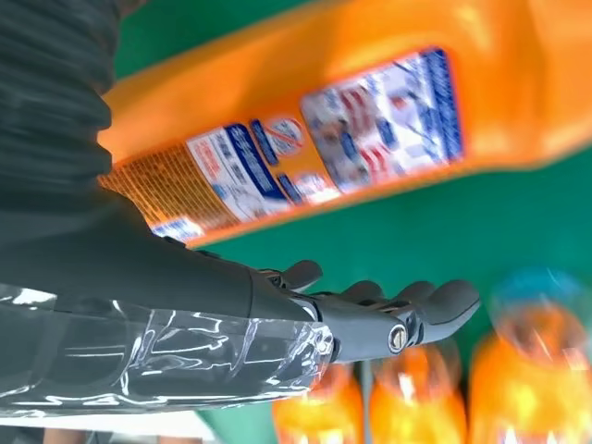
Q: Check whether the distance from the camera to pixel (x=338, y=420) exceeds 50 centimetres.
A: No
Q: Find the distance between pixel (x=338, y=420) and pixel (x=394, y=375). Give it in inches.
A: 2.2 inches
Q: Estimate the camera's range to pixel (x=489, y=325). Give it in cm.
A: 22.4 centimetres
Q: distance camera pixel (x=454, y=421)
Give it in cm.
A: 23.1 centimetres
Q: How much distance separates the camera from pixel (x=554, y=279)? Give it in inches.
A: 7.9 inches
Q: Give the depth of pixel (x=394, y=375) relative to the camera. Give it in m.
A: 0.227 metres
